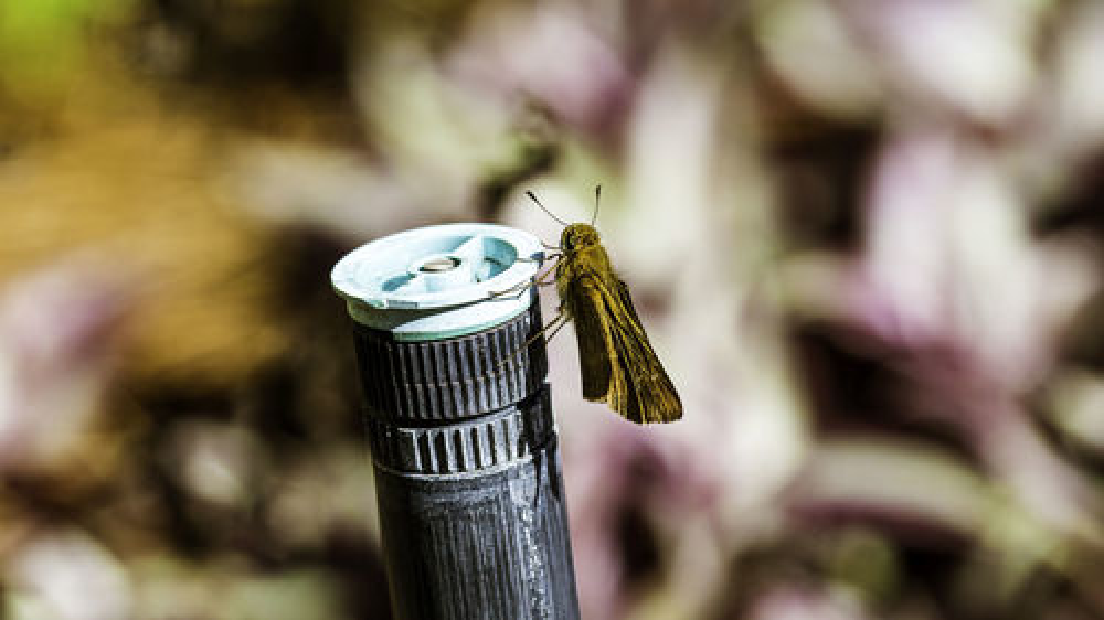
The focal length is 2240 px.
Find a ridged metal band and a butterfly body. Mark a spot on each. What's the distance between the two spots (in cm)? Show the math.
Ridged metal band: pixel (451, 371), depth: about 22.1 cm
Butterfly body: pixel (610, 334), depth: about 23.7 cm
Difference in the image plane: about 1.6 cm
Depth difference = 23.7 - 22.1 = 1.6 cm
Straight-line distance = sqrt(difference in the image plane^2 + depth difference^2) = sqrt(1.6^2 + 1.6^2) = 2.3 cm
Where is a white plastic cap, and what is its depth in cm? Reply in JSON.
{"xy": [440, 279], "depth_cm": 22.4}
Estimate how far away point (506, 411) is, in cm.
22.6
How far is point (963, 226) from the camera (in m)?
0.316
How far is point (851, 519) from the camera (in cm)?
31.6
